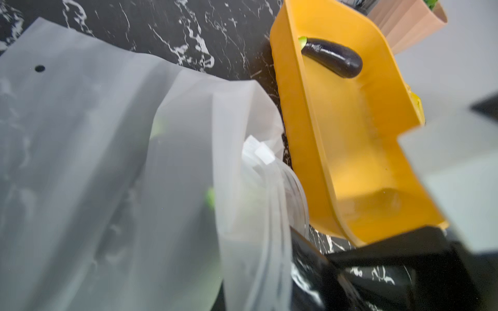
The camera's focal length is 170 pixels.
the eggplant at (334,55) length estimate: 128 mm.
true distance the eggplant at (334,55) to the yellow tray at (346,118): 108 mm.
the eggplant at (334,55) z-depth: 315 mm.
